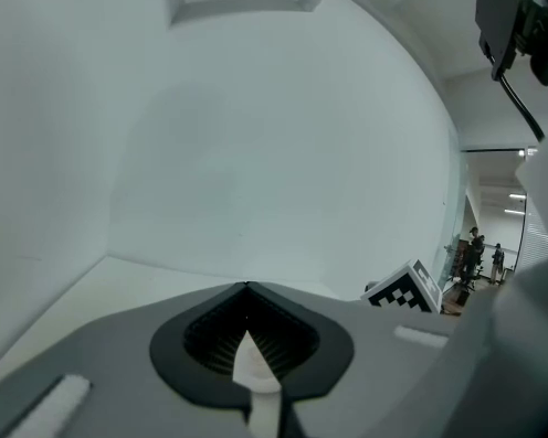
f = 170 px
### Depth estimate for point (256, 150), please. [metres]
0.491 metres

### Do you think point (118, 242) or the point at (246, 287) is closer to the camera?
the point at (246, 287)

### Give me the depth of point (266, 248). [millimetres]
567 millimetres

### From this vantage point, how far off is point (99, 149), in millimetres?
272 millimetres

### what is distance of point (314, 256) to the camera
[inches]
25.8 inches

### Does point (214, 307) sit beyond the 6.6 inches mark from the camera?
no

